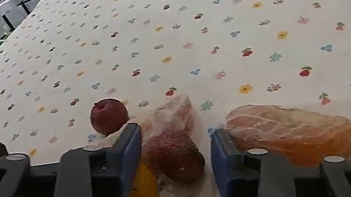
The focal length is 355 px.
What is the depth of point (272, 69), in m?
0.21
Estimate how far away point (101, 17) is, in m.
0.39
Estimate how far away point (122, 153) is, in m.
0.10
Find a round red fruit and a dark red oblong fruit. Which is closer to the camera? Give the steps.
Round red fruit: pixel (109, 115), depth ≈ 21.5 cm
Dark red oblong fruit: pixel (180, 158), depth ≈ 16.1 cm
Depths: 16.1 < 21.5
Answer: dark red oblong fruit
